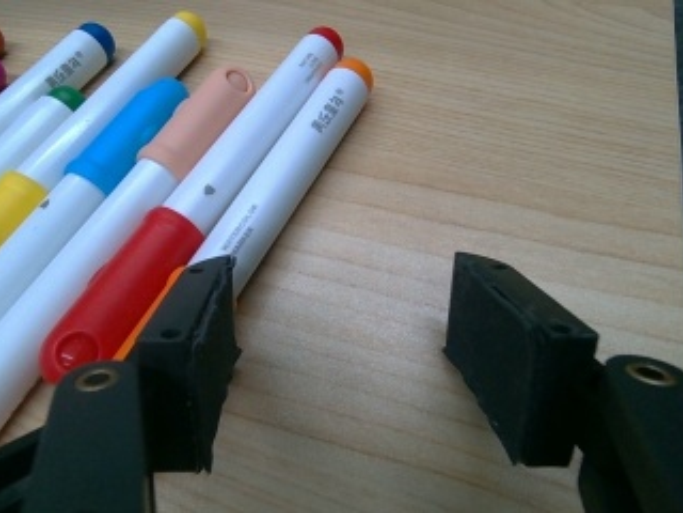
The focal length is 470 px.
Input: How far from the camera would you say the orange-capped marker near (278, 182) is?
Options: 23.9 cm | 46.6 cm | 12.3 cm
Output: 12.3 cm
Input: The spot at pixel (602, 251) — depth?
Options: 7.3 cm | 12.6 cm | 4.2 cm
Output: 12.6 cm
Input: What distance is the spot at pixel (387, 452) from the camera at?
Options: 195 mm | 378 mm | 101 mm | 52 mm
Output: 101 mm
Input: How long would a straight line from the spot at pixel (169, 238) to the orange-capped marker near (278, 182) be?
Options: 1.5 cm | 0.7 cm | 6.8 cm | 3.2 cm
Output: 3.2 cm
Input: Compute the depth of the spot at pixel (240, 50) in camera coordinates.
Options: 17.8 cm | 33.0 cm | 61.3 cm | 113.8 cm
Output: 17.8 cm
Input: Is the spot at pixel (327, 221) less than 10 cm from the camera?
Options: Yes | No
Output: No
